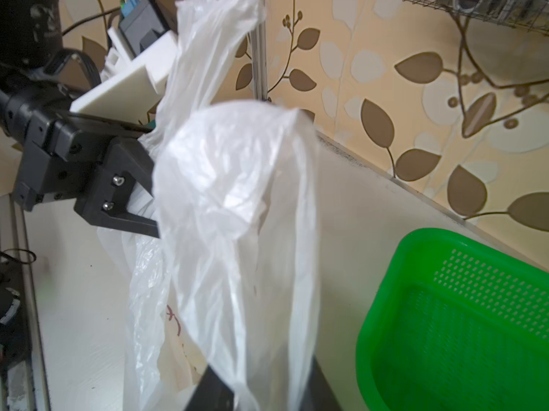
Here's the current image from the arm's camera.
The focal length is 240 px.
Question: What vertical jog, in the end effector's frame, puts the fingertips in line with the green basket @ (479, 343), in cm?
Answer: down 22.8

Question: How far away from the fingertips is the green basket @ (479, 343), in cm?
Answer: 42.5

